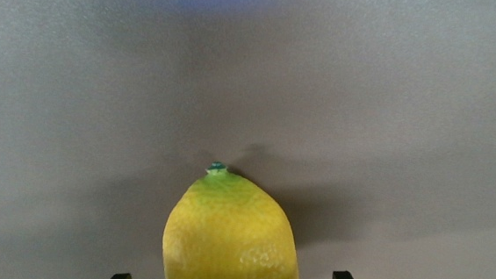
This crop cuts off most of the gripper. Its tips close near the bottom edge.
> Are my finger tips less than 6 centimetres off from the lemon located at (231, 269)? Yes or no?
Yes.
